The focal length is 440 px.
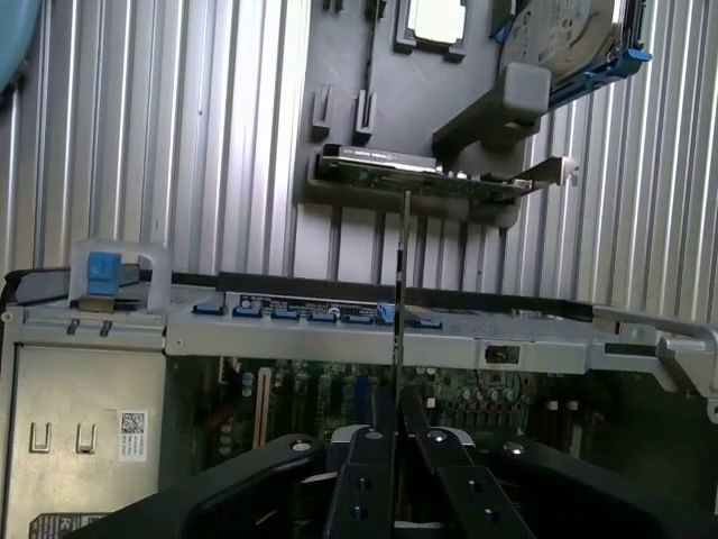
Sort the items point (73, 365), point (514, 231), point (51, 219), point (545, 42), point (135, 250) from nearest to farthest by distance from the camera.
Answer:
1. point (73, 365)
2. point (135, 250)
3. point (545, 42)
4. point (51, 219)
5. point (514, 231)

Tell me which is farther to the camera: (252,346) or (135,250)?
(135,250)

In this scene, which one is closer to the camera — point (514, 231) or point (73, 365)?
point (73, 365)

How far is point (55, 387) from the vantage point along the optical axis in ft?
0.675

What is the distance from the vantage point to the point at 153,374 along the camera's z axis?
21.3 cm

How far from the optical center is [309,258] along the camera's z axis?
387mm

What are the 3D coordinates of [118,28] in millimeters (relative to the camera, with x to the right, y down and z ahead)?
(-195, -201, 356)

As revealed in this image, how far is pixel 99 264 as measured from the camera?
21.0cm

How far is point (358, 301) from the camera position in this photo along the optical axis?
38.2 cm

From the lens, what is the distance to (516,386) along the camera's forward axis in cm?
40.4

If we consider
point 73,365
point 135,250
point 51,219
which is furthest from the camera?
point 51,219

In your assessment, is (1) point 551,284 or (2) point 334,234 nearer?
(2) point 334,234

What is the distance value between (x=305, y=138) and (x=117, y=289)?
8.59 inches

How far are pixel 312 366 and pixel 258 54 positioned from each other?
0.270m

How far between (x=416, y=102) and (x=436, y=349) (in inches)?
9.86

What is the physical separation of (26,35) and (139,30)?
78 mm

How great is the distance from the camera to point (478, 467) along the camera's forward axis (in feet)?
0.296

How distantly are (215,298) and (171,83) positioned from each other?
0.602ft

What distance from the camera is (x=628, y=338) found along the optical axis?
27.0cm

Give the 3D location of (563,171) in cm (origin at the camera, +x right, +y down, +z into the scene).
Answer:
(13.5, -6.8, 28.8)

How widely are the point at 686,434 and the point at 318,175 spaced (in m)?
0.325

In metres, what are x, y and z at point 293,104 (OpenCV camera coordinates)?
(-0.056, -0.147, 0.380)

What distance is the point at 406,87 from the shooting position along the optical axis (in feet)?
1.278
